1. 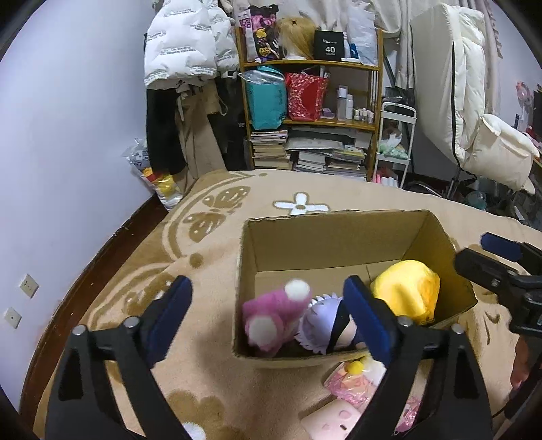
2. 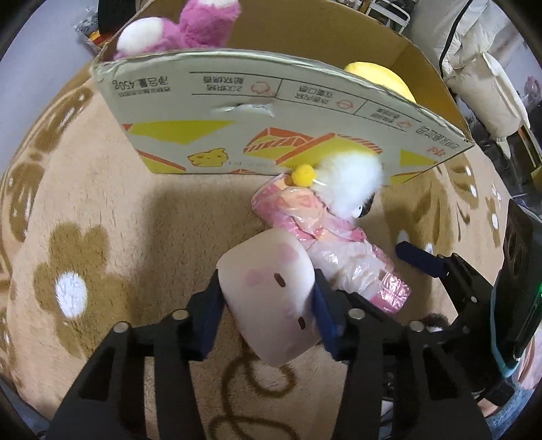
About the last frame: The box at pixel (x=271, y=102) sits 8.3cm from the camera.
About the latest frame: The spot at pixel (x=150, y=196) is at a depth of 14.4cm.
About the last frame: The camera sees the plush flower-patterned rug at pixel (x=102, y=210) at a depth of 13.1cm.
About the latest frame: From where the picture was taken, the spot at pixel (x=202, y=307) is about 8.2cm away.
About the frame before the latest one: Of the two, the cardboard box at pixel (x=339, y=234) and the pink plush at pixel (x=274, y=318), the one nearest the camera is the pink plush.
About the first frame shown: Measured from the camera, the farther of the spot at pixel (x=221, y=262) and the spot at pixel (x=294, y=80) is the spot at pixel (x=294, y=80).
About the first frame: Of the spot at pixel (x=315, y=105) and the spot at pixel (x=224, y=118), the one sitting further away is the spot at pixel (x=224, y=118).
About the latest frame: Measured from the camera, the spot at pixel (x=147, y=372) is 10.5cm away.
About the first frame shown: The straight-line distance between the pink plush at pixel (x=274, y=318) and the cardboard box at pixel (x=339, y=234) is 13.8cm.
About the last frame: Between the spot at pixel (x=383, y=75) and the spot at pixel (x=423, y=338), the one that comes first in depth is the spot at pixel (x=423, y=338).
